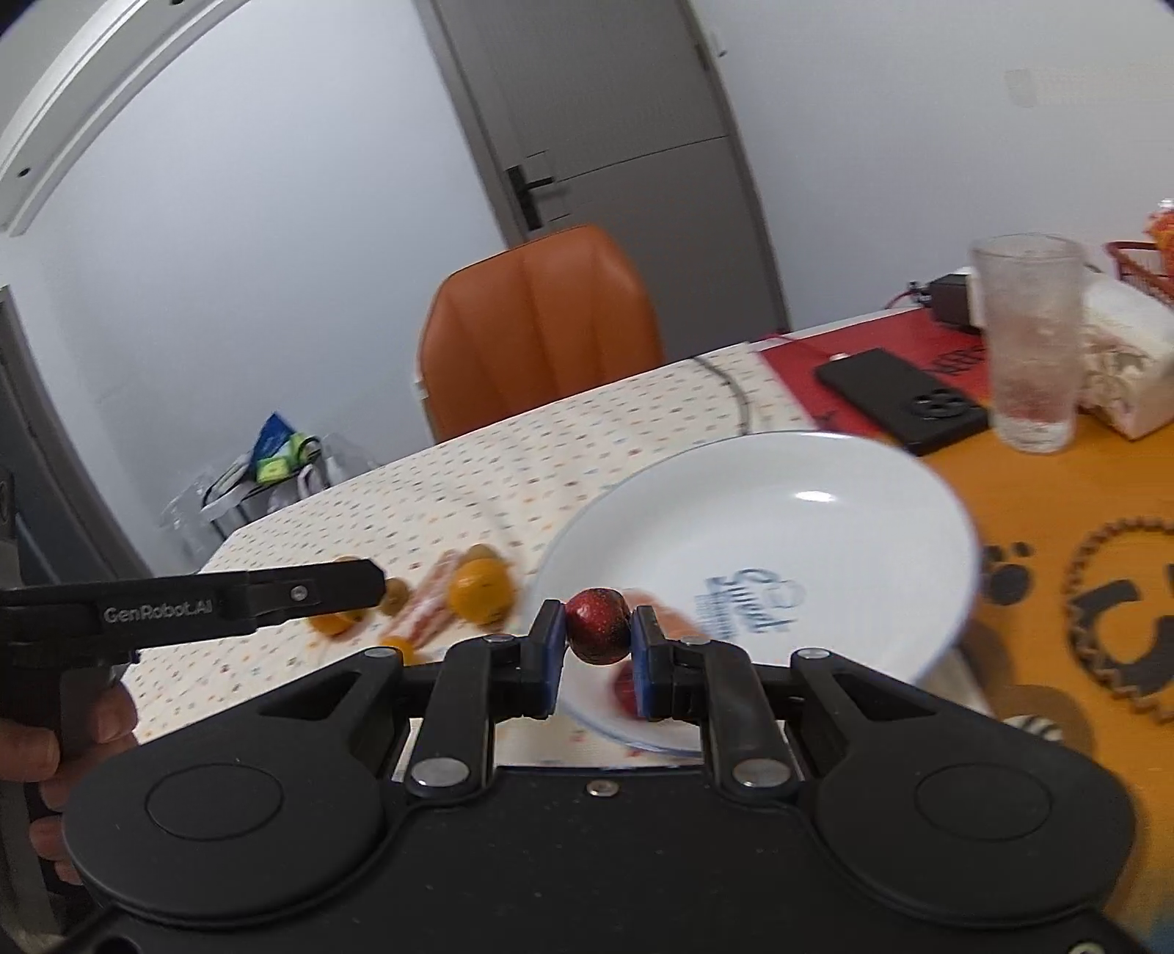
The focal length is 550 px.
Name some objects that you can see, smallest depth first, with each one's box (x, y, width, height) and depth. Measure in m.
1. clear drinking glass: [971, 234, 115, 220], 0.216 m
2. white plate: [522, 432, 458, 322], 0.279 m
3. orange fruit: [448, 558, 67, 68], 0.297 m
4. black smartphone: [815, 349, 174, 107], 0.326 m
5. orange fruit: [308, 609, 59, 29], 0.341 m
6. black power adapter: [925, 273, 56, 62], 0.424 m
7. orange leather chair: [419, 225, 246, 215], 1.045 m
8. gray door: [431, 0, 356, 360], 1.544 m
9. clear plastic bag: [160, 433, 219, 139], 2.058 m

